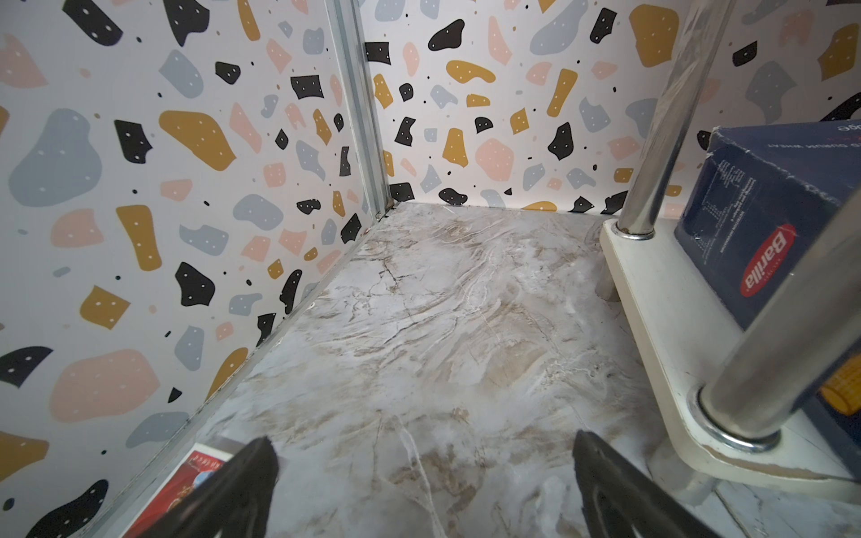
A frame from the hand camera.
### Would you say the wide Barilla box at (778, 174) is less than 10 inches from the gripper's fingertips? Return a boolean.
True

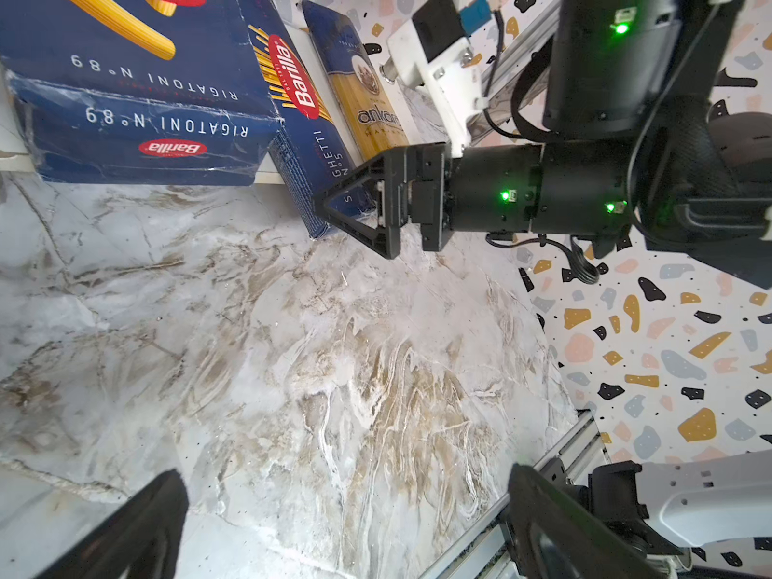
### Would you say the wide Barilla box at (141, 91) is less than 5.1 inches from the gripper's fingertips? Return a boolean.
False

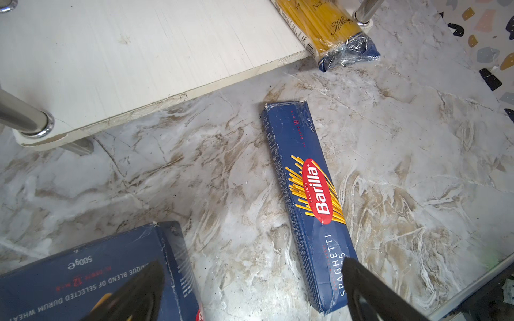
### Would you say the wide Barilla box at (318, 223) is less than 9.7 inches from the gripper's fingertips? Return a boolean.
True

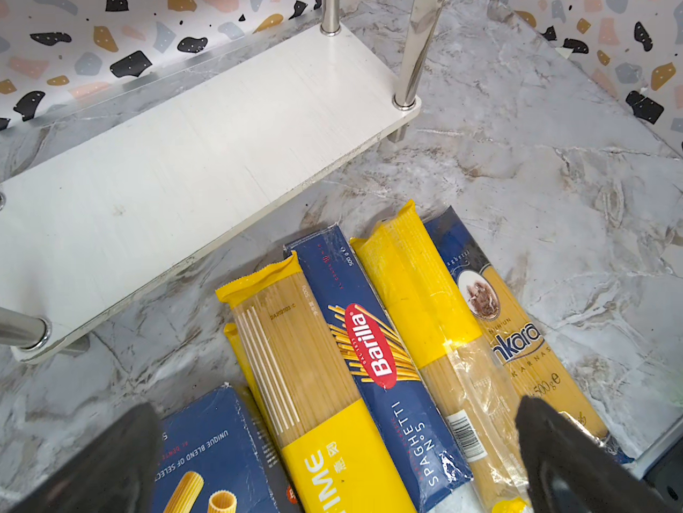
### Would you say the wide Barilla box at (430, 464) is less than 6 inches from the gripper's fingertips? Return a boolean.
False

